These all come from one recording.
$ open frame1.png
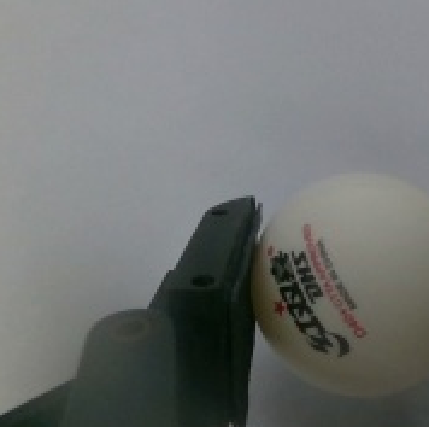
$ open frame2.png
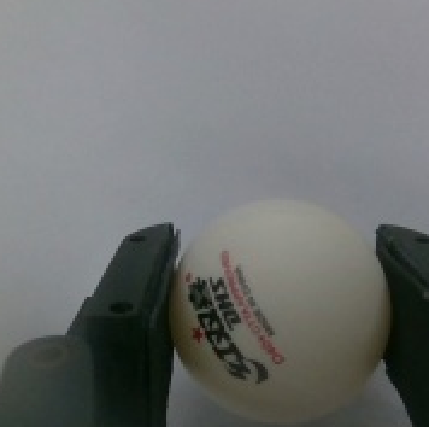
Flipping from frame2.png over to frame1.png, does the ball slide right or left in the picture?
right

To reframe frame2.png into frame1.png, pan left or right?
left

